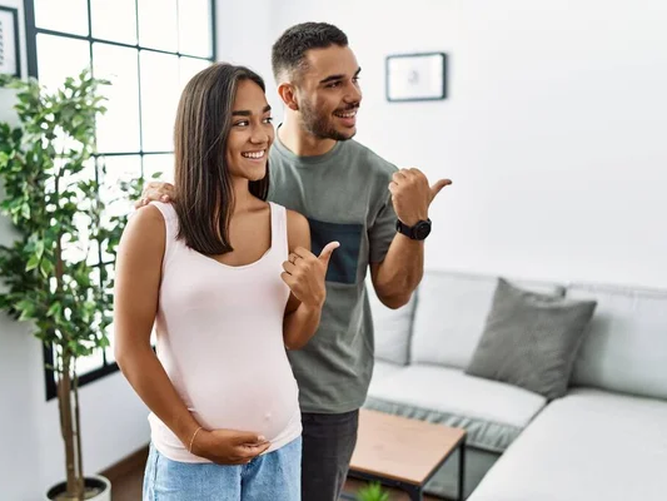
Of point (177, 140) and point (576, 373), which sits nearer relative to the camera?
point (177, 140)

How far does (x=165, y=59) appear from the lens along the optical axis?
344cm

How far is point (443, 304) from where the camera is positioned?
11.4 ft

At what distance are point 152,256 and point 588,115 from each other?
2.62m

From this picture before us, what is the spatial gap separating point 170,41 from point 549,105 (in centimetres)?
177

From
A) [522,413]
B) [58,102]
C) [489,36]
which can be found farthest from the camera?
[489,36]

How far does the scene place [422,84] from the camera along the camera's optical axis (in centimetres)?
363

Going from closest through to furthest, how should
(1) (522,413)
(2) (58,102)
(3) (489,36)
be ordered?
(2) (58,102)
(1) (522,413)
(3) (489,36)

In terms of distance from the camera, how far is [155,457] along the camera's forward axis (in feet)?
4.10

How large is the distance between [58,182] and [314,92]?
1330mm

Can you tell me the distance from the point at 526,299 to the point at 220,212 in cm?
218

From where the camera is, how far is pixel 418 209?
1.39m

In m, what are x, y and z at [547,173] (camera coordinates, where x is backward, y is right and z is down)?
(-3.42, 0.98, -0.35)

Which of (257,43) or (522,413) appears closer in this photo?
(522,413)

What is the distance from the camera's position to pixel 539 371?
3040mm

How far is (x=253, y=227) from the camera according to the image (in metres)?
1.32

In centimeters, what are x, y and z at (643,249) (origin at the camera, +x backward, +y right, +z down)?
(-328, 135, 0)

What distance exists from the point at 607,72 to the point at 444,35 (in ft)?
2.52

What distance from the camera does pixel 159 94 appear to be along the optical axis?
3.40 metres

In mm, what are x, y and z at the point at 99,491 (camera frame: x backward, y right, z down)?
(-2765, -871, 896)

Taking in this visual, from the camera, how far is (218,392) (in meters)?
1.20

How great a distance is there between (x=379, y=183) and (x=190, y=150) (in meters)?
0.46
